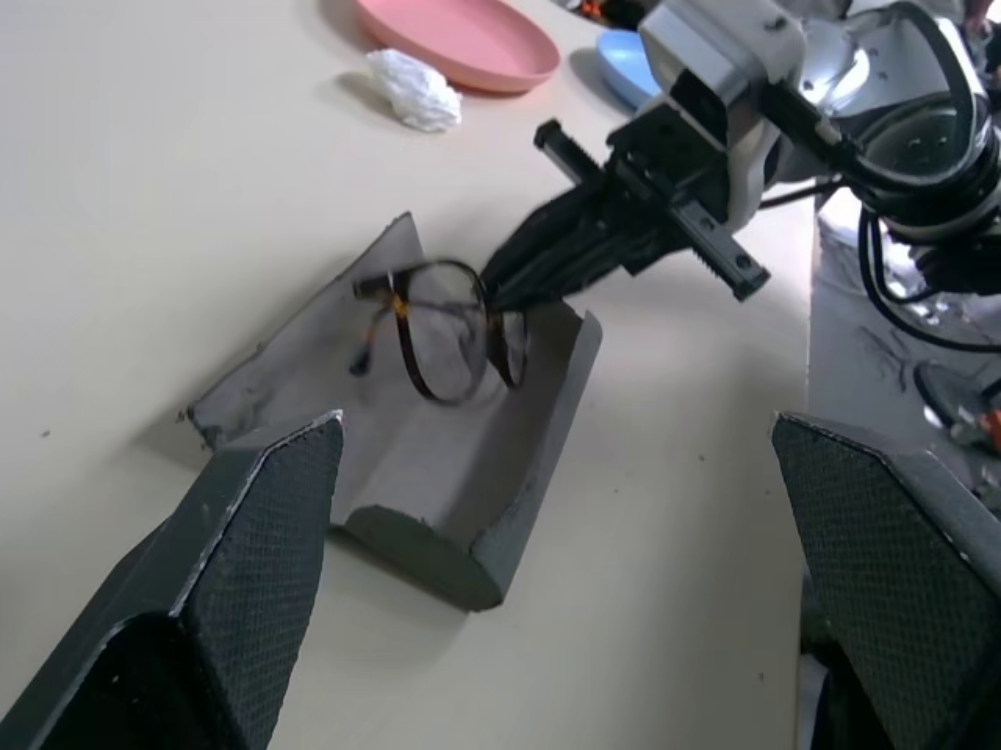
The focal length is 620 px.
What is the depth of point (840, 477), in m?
0.083
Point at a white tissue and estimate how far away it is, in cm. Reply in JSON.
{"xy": [418, 92], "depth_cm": 40.6}
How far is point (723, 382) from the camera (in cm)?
35.0
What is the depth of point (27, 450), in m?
0.188
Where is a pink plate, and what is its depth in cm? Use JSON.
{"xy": [480, 42], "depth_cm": 55.6}
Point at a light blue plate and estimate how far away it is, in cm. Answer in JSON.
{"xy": [620, 46], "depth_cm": 65.9}
